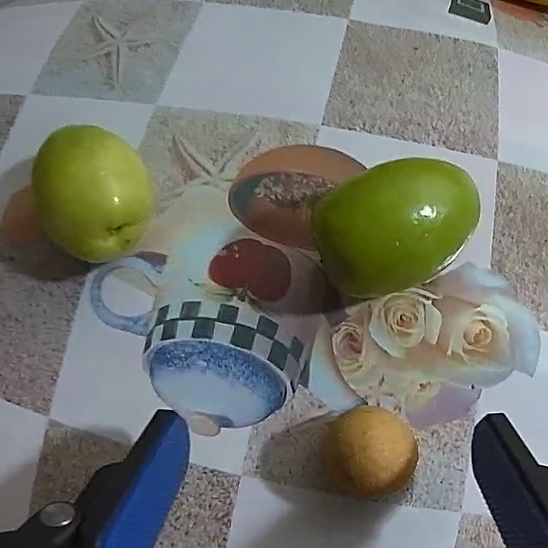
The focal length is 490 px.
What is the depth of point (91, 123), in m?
0.170
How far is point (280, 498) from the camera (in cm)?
13.0
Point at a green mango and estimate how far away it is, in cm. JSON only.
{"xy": [394, 224], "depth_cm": 12.5}
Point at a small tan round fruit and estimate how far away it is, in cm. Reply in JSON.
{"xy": [367, 446], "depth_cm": 11.5}
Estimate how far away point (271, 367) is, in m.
0.143
